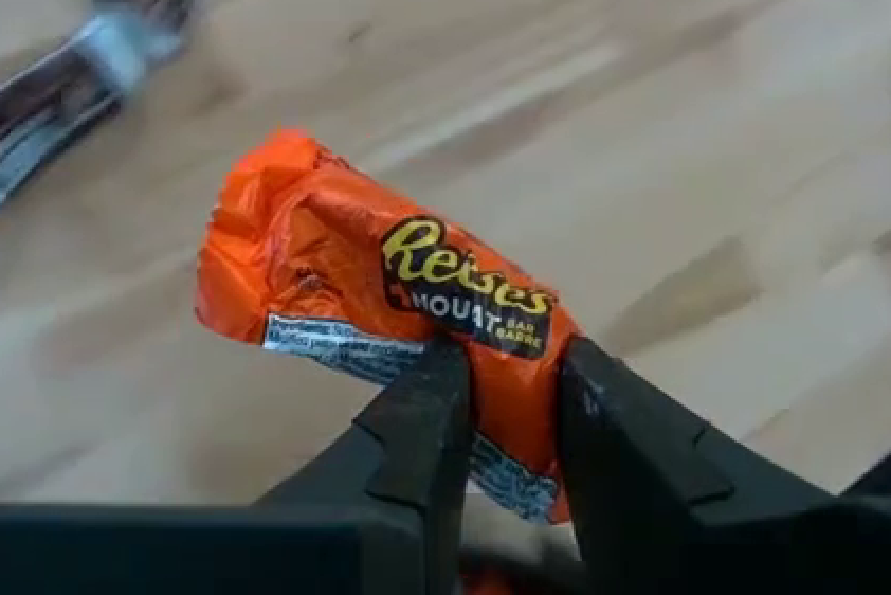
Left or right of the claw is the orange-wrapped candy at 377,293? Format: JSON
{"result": "left"}

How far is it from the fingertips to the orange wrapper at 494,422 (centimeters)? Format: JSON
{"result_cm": 1.4}

